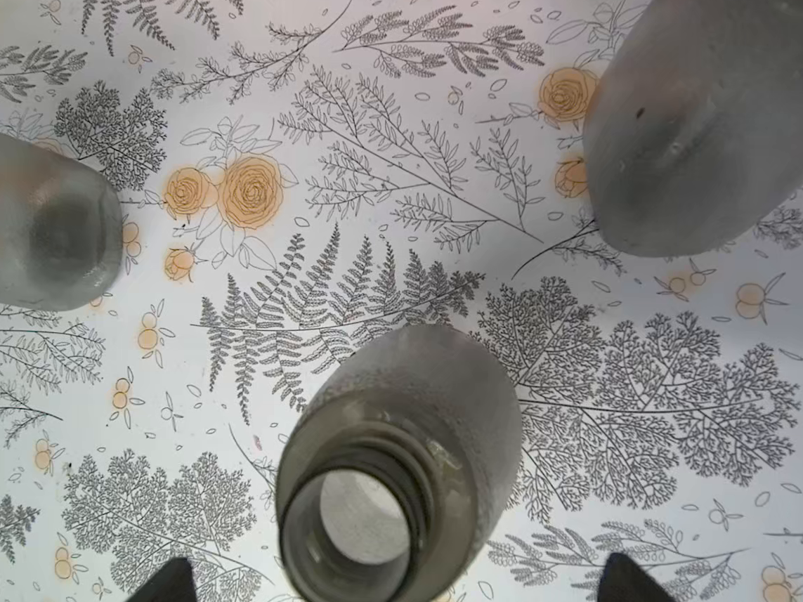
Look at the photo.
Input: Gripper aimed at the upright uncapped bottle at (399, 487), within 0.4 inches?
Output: no
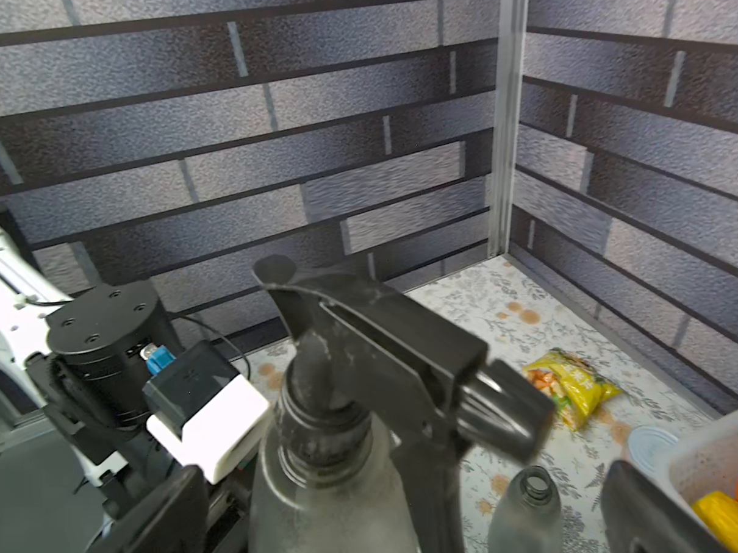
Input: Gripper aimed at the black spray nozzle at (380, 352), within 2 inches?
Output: yes
